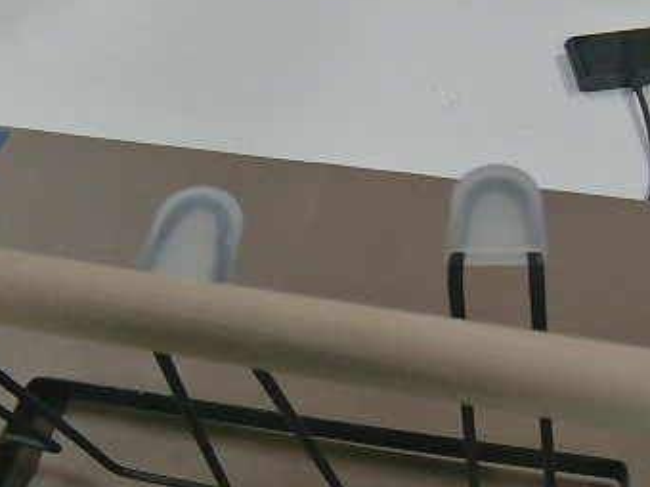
* **viewer distance to pixel (230, 12):** 69.1 cm
* **nearest to cam (pixel (106, 161)|pixel (222, 403)):** Pixel (222, 403)
* **estimated depth of pixel (132, 104):** 63.5 cm
* **pixel (433, 205) range from camera:** 40.3 cm
* **pixel (415, 155) depth (from camera):** 57.0 cm
* **pixel (230, 12) / pixel (127, 465) distance:** 43.7 cm
* **measured depth of pixel (127, 465):** 33.8 cm
